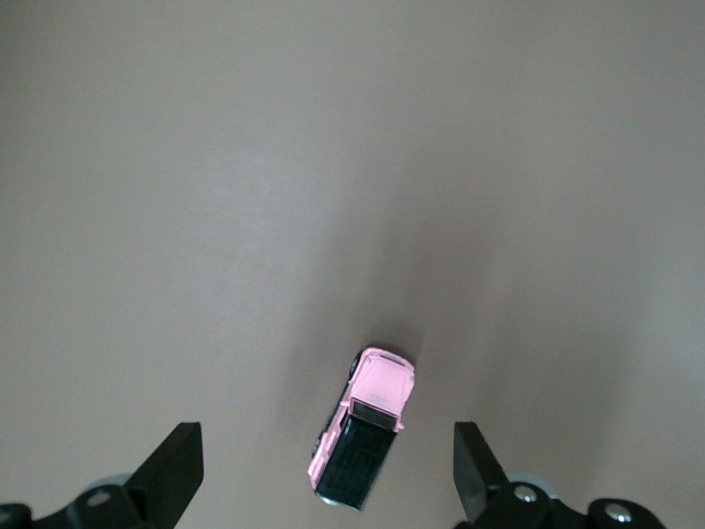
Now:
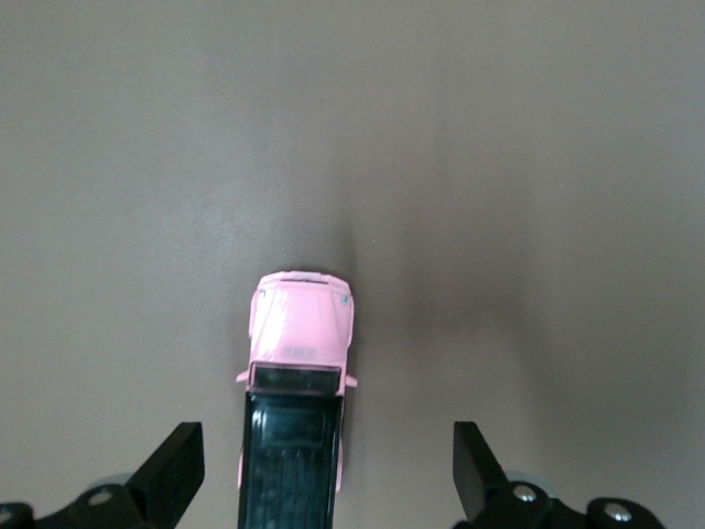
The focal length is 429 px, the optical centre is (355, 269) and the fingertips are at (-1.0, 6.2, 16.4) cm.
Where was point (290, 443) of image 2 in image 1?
[360, 449]
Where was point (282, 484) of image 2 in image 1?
[348, 469]
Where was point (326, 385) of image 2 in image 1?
[388, 423]
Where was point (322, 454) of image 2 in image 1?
[376, 461]
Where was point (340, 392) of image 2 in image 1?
[396, 431]
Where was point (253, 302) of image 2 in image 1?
[361, 362]
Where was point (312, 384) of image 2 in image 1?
[380, 420]
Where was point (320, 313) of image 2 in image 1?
[396, 381]
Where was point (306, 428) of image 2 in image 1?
[372, 444]
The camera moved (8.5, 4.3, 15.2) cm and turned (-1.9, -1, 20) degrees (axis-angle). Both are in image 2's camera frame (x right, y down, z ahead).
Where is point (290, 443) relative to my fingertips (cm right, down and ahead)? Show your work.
Same point in image 1: (360, 449)
Lens distortion: small
With the camera's turn undone = (360, 449) rotated by (1.9, 1, -20) degrees = (425, 419)
Disparity in x = 425 - 290 = 135 px
Pixels from centre = 425 - 355 = 70 px
Depth = (focal length × move right - pixels from centre × move ahead) / disparity = (429 × 8.5 - 70 × 15.2) / 135 = (3646.5 - 1064) / 135 = 2582.5 / 135 = 19.1 cm
Right of the camera = (x - centre x) × depth / focal length = (290 - 355) × 19.1 / 429 = -2.9 cm
Down from the camera = (y - centre y) × depth / focal length = (443 - 269) × 19.1 / 429 = 7.7 cm
Offset = (right, down, depth) - fingertips = (-2.9, 7.7, 19.1) - (-1.0, 6.2, 16.4) = (-1.9, 1.5, 2.7) cm
Between the fingers? no
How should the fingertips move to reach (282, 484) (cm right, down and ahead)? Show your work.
Same point in image 1: (348, 469)
Lens distortion: small
With the camera's turn undone = (348, 469) rotated by (1.9, 1, -20) degrees = (421, 442)
Disparity in x = 421 - 282 = 139 px
Pixels from centre = 421 - 355 = 66 px
Depth = (focal length × move right - pixels from centre × move ahead) / disparity = (429 × 8.5 - 66 × 15.2) / 139 = (3646.5 - 1003.2) / 139 = 2643.3 / 139 = 19.0 cm
Right of the camera = (x - centre x) × depth / focal length = (282 - 355) × 19.0 / 429 = -3.2 cm
Down from the camera = (y - centre y) × depth / focal length = (484 - 269) × 19.0 / 429 = 9.5 cm
Offset = (right, down, depth) - fingertips = (-3.2, 9.5, 19.0) - (-1.0, 6.2, 16.4) = (-2.2, 3.3, 2.6) cm
Between the fingers? no
